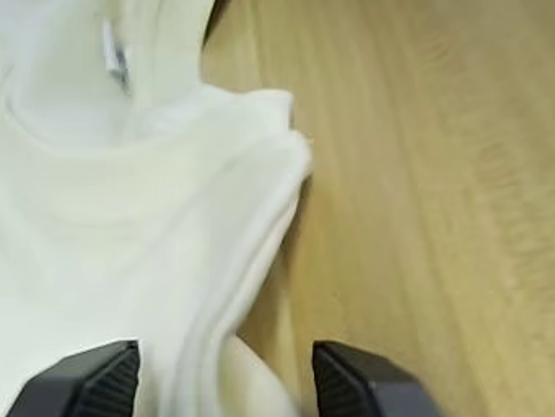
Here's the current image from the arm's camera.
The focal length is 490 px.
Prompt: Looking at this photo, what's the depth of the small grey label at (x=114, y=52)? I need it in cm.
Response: Roughly 20.2 centimetres from the viewpoint.

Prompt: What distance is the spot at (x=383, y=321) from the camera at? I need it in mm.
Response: Around 107 millimetres.

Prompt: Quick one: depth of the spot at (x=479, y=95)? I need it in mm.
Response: It's 131 millimetres away.

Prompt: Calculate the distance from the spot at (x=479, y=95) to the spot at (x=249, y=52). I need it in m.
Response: Best guess: 0.090 metres.

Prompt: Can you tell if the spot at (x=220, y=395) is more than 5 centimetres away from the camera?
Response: yes

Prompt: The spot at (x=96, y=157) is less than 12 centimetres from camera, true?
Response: no

